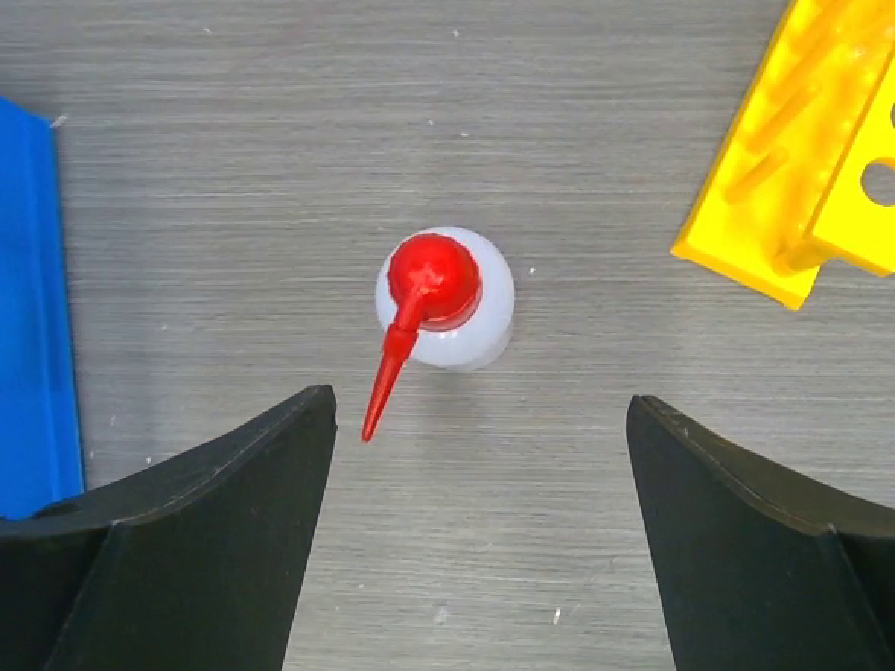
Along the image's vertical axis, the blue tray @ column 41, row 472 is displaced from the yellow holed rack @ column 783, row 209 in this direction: down.
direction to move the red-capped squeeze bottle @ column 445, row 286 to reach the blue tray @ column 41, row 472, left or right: left
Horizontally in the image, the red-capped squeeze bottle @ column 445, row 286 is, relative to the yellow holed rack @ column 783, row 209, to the left.
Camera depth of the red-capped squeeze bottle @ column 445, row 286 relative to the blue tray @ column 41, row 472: closer.
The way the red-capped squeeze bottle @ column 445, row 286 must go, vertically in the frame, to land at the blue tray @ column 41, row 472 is down.
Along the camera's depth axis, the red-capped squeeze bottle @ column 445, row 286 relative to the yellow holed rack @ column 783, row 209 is closer.
